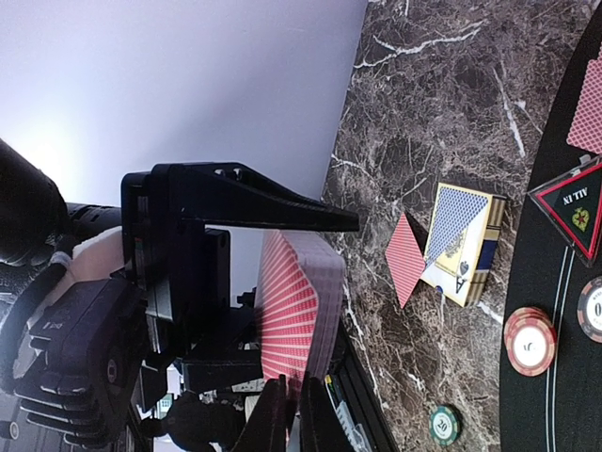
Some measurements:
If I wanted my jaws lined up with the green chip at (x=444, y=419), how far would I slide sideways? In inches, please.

right by 5.4 inches

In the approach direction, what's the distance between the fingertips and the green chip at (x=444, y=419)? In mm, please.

75 millimetres

